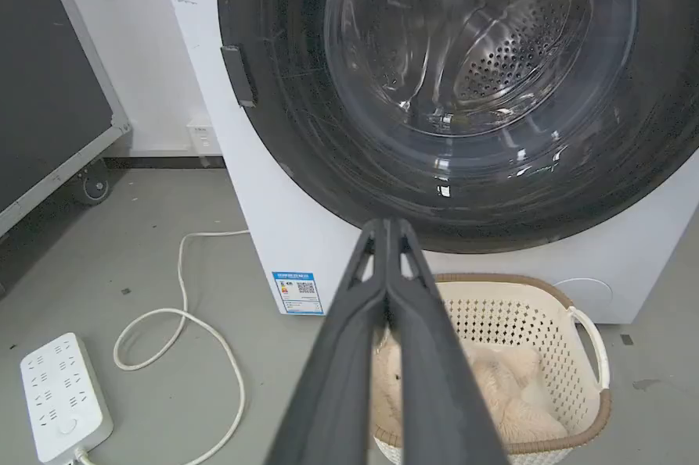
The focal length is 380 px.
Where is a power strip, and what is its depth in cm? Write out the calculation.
Pixel: (68, 412)
Endpoints: (29, 416), (100, 391)
Apparent size = sqrt((100 - 29)^2 + (416 - 391)^2) = 75 px
Physical size ≈ 10.9 cm
Distance = focal length * physical size / apparent size = 380 * 10.9 / 75 = 55.2 cm
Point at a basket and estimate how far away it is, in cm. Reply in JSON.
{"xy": [510, 310], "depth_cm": 58.3}
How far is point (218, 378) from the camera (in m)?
0.62
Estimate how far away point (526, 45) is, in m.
0.43
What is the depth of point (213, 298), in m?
0.75
